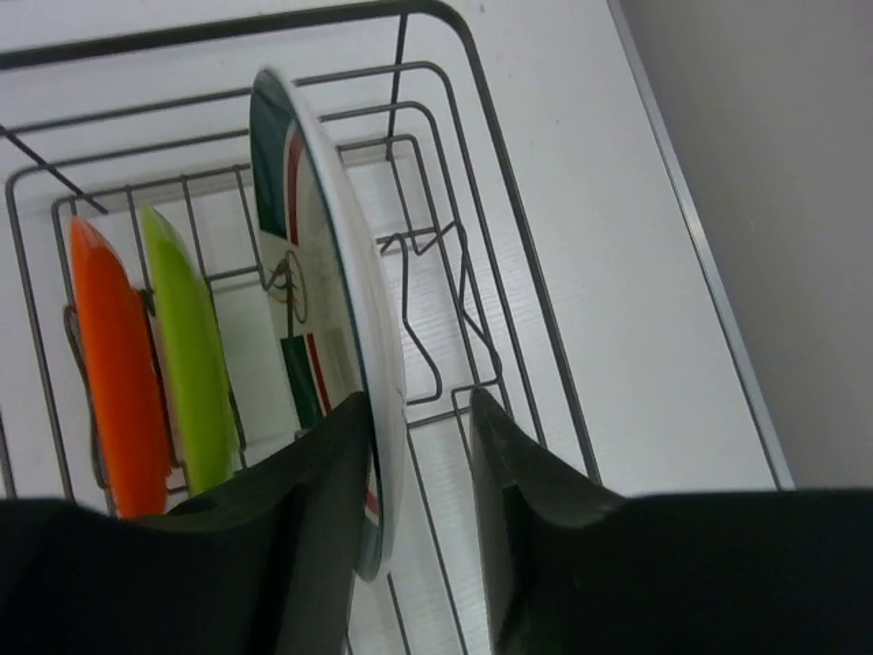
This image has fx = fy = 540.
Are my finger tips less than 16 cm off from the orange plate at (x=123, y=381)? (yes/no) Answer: yes
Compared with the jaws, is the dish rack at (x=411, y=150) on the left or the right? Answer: left
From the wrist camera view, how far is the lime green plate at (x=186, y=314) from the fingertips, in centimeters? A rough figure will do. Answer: 9
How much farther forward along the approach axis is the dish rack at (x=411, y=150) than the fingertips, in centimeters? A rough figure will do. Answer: 23
